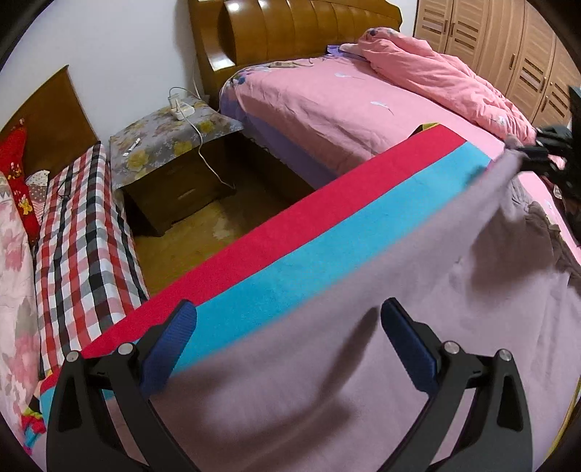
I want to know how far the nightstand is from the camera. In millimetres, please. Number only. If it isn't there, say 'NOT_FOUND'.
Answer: 685
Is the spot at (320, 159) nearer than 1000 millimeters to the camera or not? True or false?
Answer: true
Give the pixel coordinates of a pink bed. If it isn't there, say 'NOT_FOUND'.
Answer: (345, 94)
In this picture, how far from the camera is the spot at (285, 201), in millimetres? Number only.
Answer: 1068
